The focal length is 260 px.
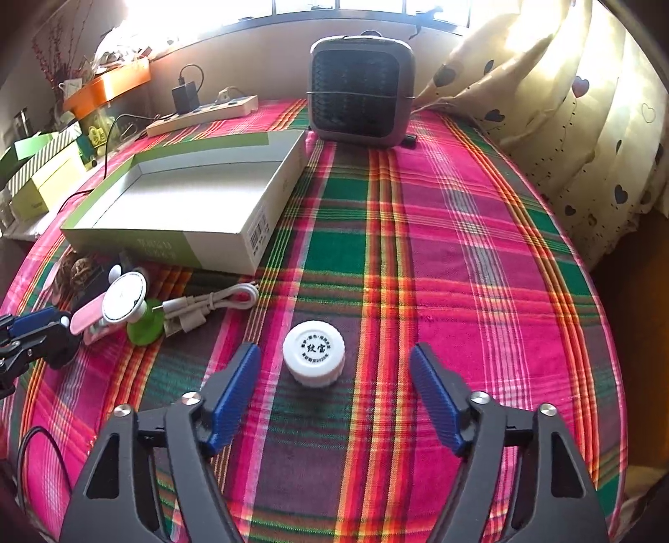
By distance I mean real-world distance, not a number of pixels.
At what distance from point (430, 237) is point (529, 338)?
99 millimetres

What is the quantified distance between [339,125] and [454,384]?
27.1cm

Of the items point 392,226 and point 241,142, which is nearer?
point 392,226

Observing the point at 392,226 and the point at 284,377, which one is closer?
the point at 284,377

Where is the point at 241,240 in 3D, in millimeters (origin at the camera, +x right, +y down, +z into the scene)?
(-48, -21, 128)

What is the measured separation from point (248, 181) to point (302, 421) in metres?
0.202

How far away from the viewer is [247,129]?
323 millimetres

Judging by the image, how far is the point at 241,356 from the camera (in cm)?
9.7

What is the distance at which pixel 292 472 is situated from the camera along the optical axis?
0.289ft

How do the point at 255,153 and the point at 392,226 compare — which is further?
the point at 255,153

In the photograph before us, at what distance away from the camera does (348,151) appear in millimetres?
255

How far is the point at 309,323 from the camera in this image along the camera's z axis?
0.372ft

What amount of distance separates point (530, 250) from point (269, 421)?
22.5 centimetres

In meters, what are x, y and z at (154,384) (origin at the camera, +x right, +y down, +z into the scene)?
(-0.098, 0.057, 0.108)

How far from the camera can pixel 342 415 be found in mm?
105

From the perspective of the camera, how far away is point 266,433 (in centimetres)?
9.9

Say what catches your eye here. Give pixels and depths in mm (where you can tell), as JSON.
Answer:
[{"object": "white round jar", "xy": [315, 359], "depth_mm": 103}, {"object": "white cable", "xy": [209, 307]}, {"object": "grey fan", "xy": [362, 90], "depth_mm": 210}]

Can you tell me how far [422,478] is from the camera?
0.084m
